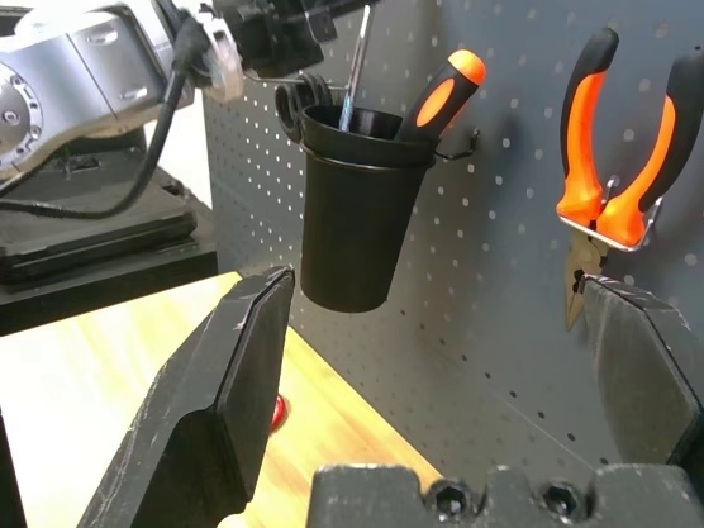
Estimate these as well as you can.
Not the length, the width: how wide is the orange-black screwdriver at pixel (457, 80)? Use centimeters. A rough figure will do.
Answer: It's about 2 cm across.
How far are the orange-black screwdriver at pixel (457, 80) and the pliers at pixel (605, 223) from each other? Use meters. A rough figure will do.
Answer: It's about 0.11 m.
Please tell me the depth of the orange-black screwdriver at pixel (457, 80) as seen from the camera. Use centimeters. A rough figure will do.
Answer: It's roughly 26 cm from the lens.
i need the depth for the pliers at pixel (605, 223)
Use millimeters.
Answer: 238 mm from the camera.
